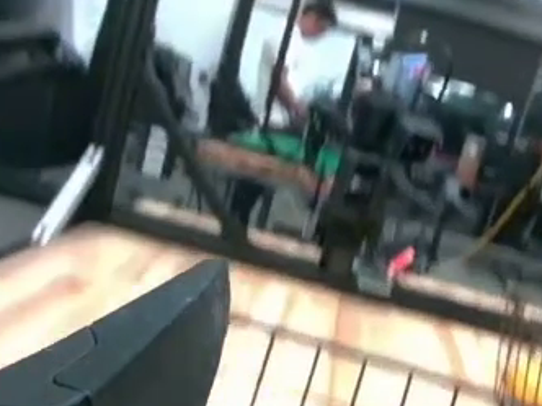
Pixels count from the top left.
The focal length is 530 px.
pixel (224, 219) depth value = 78.3 cm
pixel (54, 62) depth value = 87.3 cm
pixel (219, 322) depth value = 10.3 cm
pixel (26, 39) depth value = 81.2 cm
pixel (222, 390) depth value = 46.9 cm
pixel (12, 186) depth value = 84.3 cm
